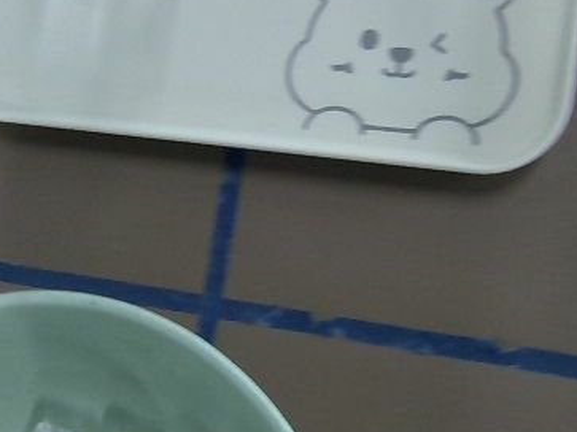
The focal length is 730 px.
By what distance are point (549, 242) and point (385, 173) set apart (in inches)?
2.98

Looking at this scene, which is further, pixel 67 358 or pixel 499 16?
pixel 499 16

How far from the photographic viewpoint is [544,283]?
31.1cm

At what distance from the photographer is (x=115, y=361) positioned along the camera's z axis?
18.8 centimetres

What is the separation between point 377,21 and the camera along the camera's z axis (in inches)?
13.36

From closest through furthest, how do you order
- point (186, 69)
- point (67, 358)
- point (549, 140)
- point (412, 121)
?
point (67, 358) < point (549, 140) < point (412, 121) < point (186, 69)

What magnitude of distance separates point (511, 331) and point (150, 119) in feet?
0.635

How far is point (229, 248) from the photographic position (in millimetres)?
344

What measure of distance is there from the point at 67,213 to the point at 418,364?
7.26 inches

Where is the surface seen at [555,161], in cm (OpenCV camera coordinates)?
(11.4, -2.3, 31.6)

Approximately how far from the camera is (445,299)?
1.048 feet

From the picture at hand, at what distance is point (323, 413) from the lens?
1.067 ft

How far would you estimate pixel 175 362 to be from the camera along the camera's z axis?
0.615 ft

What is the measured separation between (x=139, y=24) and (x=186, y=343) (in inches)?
8.93

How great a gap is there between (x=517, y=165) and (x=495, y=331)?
71 millimetres

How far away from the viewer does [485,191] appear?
321 mm

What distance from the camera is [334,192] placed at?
13.21 inches

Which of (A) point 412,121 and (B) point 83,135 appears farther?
(B) point 83,135

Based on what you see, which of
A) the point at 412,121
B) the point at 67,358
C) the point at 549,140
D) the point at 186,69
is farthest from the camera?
the point at 186,69

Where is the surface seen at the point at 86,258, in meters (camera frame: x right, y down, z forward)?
(-0.099, 0.021, 0.359)

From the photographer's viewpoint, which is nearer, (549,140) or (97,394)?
(97,394)

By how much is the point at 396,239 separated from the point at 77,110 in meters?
0.171

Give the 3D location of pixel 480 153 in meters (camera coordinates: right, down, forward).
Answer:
(0.084, -0.027, 0.322)
